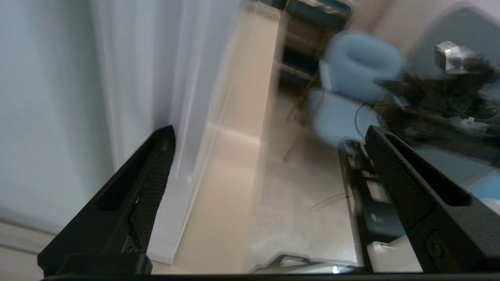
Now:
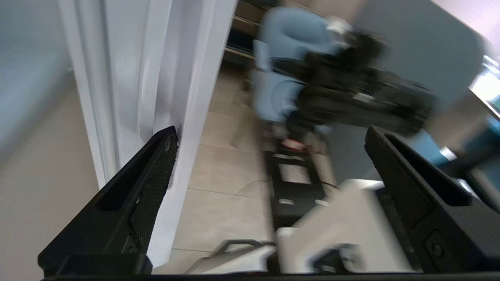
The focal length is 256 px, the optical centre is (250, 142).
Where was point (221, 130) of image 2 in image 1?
[274, 146]
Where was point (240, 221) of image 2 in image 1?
[289, 237]
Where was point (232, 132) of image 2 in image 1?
[284, 148]
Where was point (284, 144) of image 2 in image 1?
[369, 161]
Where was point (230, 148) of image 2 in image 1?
[282, 164]
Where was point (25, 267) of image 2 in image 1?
[191, 240]
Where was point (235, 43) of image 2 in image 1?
[294, 63]
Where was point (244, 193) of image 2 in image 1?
[294, 209]
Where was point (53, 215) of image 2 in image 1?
[202, 201]
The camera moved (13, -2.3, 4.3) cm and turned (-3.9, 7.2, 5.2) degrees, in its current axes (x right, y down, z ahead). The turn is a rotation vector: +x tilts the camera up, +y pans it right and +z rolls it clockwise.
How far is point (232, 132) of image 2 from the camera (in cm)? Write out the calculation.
In image 1: (284, 148)
Lens distortion: small
With the camera's turn undone = (284, 148) rotated by (3.9, -7.2, -5.2) degrees = (251, 129)
Shift in x = 251 - 232 = 19 px
Pixels from centre = 251 - 250 = 1 px
Depth = (focal length * move right - pixels from centre * move ahead) / shift = (256 * 13 - 1 * 4.3) / 19 = (3328 - 4.3) / 19 = 3323.7 / 19 = 174.9 cm
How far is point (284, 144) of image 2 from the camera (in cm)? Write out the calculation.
In image 1: (369, 161)
Lens distortion: small
With the camera's turn undone = (369, 161) rotated by (3.9, -7.2, -5.2) degrees = (332, 134)
Shift in x = 332 - 284 = 48 px
Pixels from centre = 332 - 250 = 82 px
Depth = (focal length * move right - pixels from centre * move ahead) / shift = (256 * 13 - 82 * 4.3) / 48 = (3328 - 352.6) / 48 = 2975.4 / 48 = 62.0 cm
